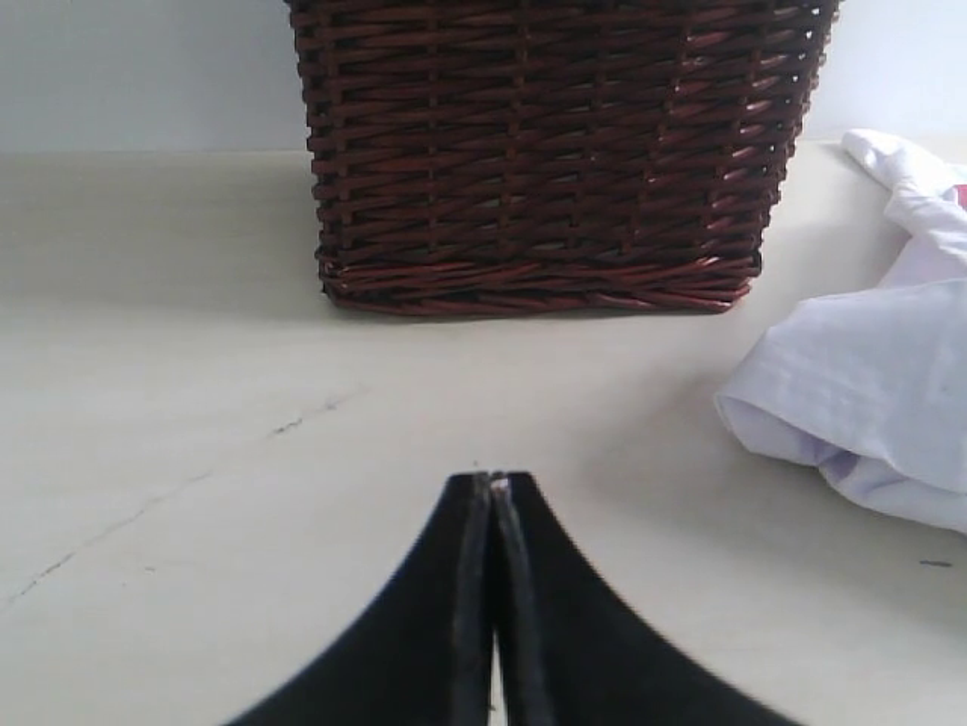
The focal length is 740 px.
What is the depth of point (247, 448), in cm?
35.9
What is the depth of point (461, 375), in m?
0.41
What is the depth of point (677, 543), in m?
0.33
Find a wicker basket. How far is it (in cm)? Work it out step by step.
Pixel: (543, 152)
Endpoints: (312, 158), (790, 158)
Size in pixels = 790 - 312 = 478 px
Physical size: about 27.5 cm
Distance from the camera = focal length * physical size / size in pixels = 740 * 27.5 / 478 = 42.6 cm
